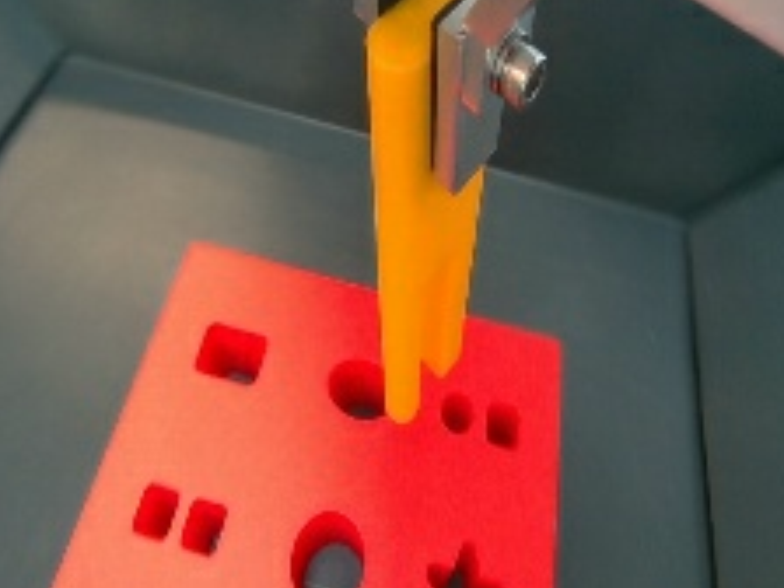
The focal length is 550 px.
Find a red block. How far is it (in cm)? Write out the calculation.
Pixel: (253, 439)
Endpoints: (103, 467), (558, 467)
Span in the image = 558 - 103 = 455 px
Real span: about 23.3 cm
Depth = focal length * real span / span in the image = 550 * 23.3 / 455 = 28.2 cm
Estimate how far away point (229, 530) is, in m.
0.263
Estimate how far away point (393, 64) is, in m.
0.122
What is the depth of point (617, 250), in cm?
41.5
